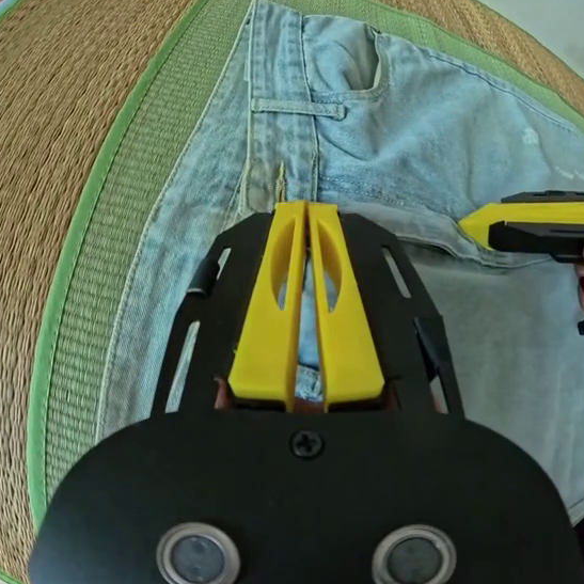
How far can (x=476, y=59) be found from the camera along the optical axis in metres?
0.379

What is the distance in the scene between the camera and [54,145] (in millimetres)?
203

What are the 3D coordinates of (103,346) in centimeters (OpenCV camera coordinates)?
(-13.0, 4.4, 18.9)

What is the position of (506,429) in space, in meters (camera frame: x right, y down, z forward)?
(0.200, 0.147, 0.237)

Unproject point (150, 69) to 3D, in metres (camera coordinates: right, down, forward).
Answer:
(-0.153, -0.217, 0.233)

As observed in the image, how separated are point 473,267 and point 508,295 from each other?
2.28 inches

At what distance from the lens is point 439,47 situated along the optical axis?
35.4 cm

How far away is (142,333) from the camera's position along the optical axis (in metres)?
0.194

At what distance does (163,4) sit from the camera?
0.838 feet

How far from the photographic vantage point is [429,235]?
0.767ft

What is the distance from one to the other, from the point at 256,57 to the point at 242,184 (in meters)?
0.162

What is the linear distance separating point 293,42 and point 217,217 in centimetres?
22.8

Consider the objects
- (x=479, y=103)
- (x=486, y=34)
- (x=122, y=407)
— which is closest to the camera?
(x=122, y=407)

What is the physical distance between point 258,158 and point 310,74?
12.2 cm

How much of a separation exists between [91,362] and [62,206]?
0.125 m

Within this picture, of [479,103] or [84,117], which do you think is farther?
[479,103]

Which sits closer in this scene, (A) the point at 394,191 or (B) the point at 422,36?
(A) the point at 394,191

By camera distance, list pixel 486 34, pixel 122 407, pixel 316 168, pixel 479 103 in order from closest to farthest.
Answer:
pixel 122 407 < pixel 316 168 < pixel 479 103 < pixel 486 34

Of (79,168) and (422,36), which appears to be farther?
(422,36)

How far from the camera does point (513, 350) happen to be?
0.252 m

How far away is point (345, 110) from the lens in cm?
24.5

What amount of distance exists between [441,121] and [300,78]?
0.177m

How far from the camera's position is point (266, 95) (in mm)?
244
